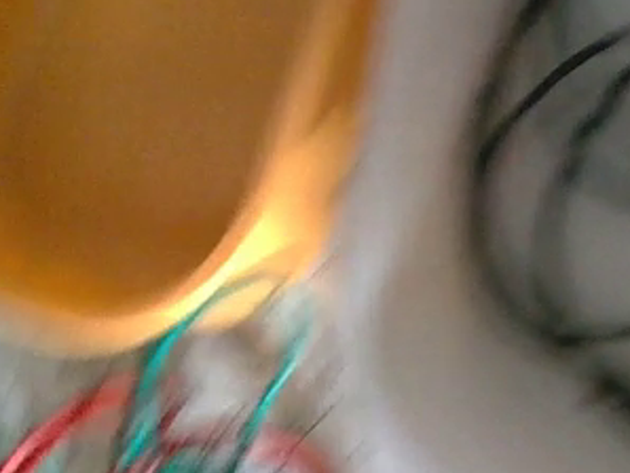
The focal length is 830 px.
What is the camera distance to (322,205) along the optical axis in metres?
0.235

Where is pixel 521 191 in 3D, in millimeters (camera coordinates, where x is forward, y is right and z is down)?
(228, 58, -13)

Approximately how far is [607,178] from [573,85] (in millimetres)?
29

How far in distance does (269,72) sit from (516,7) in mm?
80

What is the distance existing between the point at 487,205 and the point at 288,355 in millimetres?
74

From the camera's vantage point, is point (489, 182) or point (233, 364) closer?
point (489, 182)

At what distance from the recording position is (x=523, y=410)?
0.714 ft

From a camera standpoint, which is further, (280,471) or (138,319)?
(280,471)

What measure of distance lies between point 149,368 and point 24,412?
4.9 cm

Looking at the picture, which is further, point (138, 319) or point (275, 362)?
point (275, 362)

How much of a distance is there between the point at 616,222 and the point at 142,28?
0.172 metres

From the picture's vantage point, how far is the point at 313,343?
0.246 meters

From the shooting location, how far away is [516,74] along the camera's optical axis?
9.18 inches

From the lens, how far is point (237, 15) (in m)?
0.277

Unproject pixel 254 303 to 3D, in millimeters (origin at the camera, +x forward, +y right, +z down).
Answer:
(240, -17, 19)

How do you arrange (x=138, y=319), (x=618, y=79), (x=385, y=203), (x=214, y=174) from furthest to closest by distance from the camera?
1. (x=214, y=174)
2. (x=385, y=203)
3. (x=618, y=79)
4. (x=138, y=319)

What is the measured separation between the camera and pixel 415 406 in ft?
0.756

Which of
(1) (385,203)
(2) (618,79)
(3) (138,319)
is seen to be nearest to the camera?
(3) (138,319)

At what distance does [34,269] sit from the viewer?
0.869 feet

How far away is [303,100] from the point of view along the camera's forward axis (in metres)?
0.190

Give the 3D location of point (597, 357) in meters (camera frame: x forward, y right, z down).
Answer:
(0.212, 0.074, 0.032)

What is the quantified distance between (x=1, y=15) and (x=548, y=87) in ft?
0.631

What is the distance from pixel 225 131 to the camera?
0.269m
